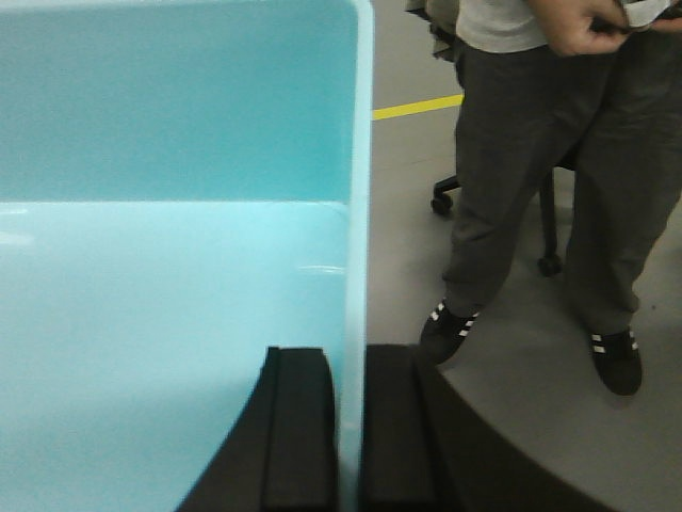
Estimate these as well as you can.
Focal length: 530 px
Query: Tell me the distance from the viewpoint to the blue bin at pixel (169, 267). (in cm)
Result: 24
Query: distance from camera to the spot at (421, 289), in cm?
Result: 140
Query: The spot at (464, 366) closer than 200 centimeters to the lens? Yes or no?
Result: yes
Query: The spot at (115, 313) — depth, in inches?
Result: 9
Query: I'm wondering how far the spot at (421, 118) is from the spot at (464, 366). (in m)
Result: 0.92
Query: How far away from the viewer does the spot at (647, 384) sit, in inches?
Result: 47
